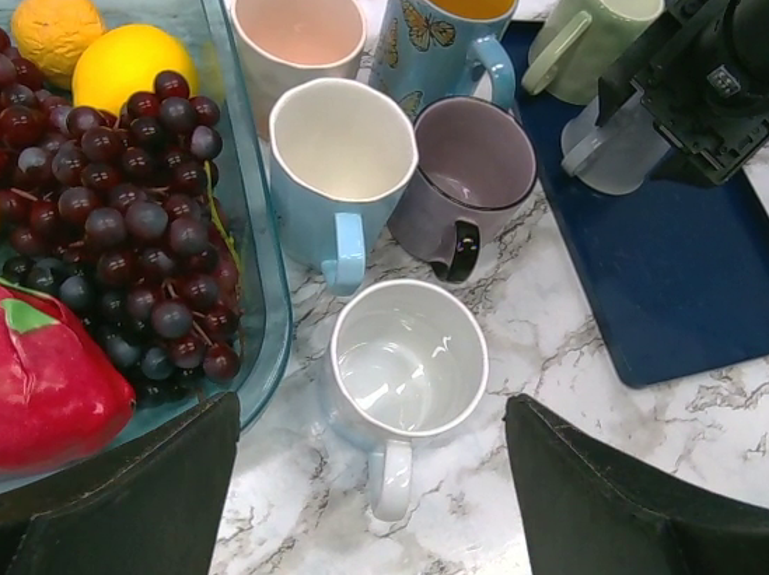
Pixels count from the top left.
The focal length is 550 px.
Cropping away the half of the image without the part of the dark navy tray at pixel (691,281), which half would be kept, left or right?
right
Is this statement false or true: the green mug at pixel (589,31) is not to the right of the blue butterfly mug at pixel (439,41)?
false
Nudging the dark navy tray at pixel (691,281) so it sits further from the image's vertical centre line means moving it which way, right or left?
right
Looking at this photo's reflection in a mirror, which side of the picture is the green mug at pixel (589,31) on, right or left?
left
